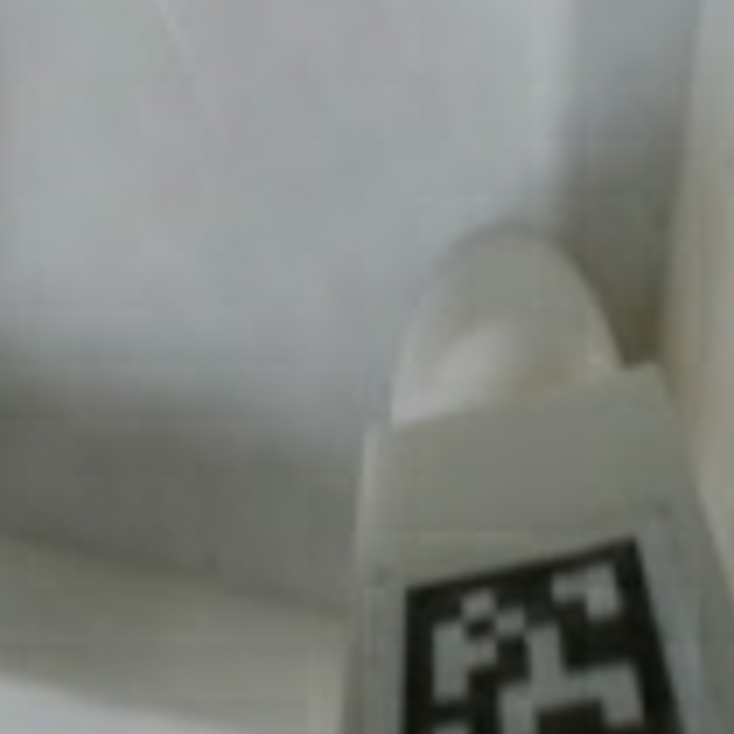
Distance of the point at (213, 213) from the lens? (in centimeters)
Approximately 15.4 cm.
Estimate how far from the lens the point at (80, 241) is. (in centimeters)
Approximately 15.5 cm.
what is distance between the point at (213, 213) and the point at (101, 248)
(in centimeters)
Approximately 1.6 cm.
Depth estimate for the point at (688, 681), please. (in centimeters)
Approximately 8.0 cm.
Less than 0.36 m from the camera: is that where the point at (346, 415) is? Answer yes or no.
Yes.
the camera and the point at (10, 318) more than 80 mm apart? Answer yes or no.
Yes.
